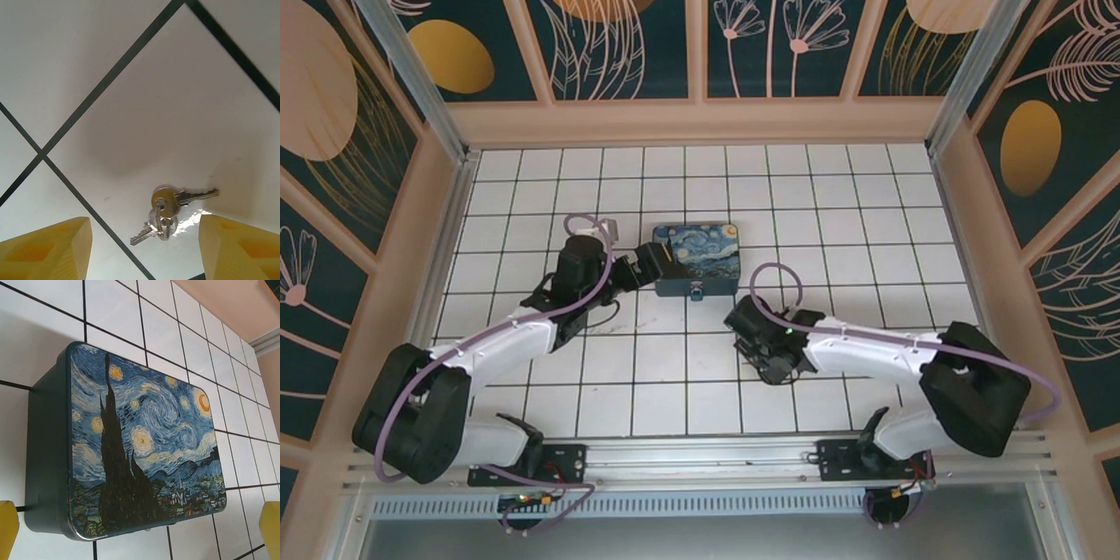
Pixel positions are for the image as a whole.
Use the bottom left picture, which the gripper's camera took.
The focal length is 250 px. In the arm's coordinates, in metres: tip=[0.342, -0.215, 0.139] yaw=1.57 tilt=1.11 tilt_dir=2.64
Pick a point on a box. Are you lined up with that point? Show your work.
Box: at (143, 452)
Spot straight below the gripper: (65, 519)
Error right in the image ≈ 0.055 m
Error up in the image ≈ 0.048 m
Image right, in the arm's axes = (cos(yaw), sin(yaw)) = (cos(1.57), sin(1.57)) = (0.001, 1.000)
Image up, in the arm's axes = (-sin(yaw), cos(yaw)) = (-1.000, 0.001)
Move = error right × image right + error up × image up = 0.055 × (0.001, 1.000) + 0.048 × (-1.000, 0.001) = (-0.048, 0.055) m
Target = tip + move = (0.342, -0.215) + (-0.048, 0.055) = (0.294, -0.160) m
Length of the move = √((-0.048)² + 0.055²) = 0.073 m
Lined up (within 0.02 m)? 0.073 ≥ 0.02, so no
